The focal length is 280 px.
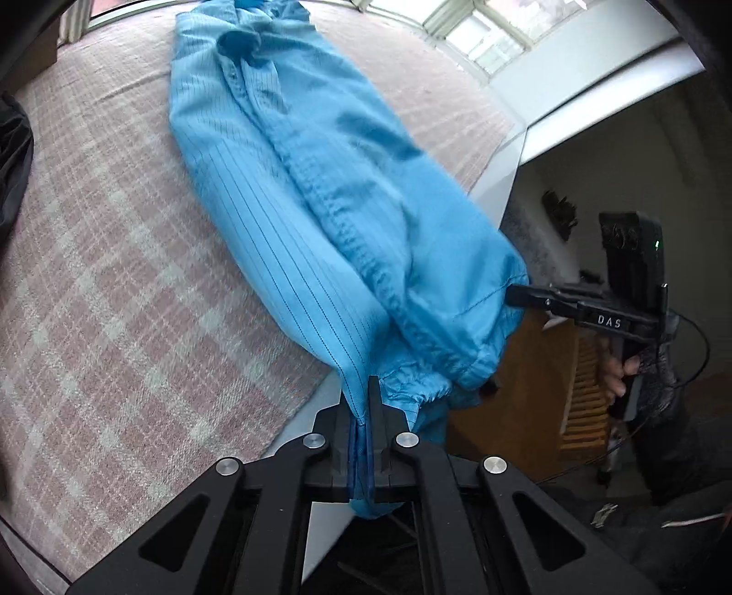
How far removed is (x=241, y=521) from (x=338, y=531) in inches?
5.07

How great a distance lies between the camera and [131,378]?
0.110 m

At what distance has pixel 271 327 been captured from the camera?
0.531 ft

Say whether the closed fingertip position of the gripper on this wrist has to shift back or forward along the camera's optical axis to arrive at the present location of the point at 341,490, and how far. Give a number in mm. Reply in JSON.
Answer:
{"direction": "back", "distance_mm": 67}

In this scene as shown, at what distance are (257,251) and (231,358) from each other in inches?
2.51

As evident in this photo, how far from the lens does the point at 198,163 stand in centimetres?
13.6

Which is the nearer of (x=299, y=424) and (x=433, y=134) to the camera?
(x=299, y=424)

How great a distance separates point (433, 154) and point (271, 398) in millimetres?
337

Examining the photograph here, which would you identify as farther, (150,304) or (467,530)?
(150,304)

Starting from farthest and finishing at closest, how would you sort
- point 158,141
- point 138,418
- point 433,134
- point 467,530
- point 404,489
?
1. point 433,134
2. point 158,141
3. point 138,418
4. point 404,489
5. point 467,530

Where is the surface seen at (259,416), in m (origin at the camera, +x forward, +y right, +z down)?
(0.143, -0.058, 0.060)

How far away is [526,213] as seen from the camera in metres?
0.784

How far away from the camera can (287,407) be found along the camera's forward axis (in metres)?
0.153

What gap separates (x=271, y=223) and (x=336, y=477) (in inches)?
4.38

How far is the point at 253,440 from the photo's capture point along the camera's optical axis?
13.7 centimetres

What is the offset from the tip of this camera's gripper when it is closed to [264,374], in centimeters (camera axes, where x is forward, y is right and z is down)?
(2.1, -5.6, 0.2)

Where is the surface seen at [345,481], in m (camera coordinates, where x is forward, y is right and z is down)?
(0.066, -0.005, 0.046)

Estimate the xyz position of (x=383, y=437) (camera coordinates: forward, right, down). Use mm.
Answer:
(79, 6, 39)

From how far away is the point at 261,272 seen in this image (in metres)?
0.119

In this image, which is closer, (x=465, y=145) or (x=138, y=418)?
(x=138, y=418)

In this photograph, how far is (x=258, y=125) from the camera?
0.167m

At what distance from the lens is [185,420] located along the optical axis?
120mm

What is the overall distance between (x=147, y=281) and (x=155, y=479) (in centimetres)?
11.2

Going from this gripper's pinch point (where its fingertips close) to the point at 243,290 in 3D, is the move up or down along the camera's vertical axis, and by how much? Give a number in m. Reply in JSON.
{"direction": "up", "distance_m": 0.046}

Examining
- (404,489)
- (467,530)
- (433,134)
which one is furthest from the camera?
(433,134)

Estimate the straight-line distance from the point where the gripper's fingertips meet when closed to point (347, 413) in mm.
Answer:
36
